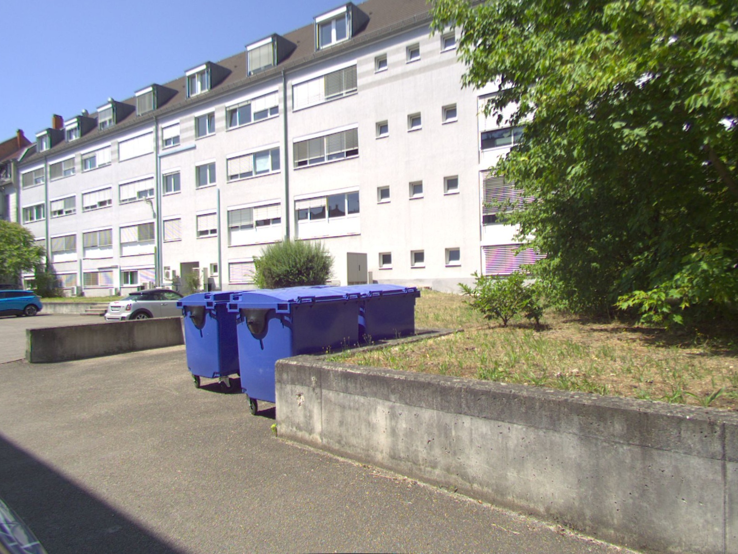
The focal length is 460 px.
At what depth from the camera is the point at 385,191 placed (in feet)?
72.3

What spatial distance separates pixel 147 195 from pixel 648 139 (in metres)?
37.8

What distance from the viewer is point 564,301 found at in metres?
8.25

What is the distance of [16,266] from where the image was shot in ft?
115

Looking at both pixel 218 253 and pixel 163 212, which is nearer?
pixel 218 253

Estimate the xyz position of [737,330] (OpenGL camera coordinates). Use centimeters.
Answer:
(422, -60, -539)

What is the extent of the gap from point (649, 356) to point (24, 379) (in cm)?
868

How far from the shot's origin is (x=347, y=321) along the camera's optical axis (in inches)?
200

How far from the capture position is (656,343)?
187 inches

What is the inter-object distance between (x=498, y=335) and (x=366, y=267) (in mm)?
10615

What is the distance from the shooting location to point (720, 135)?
371 cm

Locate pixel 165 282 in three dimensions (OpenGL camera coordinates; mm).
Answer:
(-13353, -351, -29921)

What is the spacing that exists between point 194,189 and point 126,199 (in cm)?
769

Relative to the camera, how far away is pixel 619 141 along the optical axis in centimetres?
455

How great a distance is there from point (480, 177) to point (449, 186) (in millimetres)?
1508

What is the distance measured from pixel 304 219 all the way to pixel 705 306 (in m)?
22.8

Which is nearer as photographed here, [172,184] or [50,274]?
[172,184]

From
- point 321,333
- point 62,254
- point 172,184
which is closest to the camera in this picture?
point 321,333

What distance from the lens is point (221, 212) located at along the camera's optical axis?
27695mm

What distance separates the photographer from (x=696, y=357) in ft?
12.8

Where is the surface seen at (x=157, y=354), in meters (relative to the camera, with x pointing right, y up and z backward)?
(-4.52, -1.61, -9.71)

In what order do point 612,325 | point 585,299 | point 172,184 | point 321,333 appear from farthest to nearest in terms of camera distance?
point 172,184 → point 585,299 → point 612,325 → point 321,333

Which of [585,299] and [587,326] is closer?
[587,326]
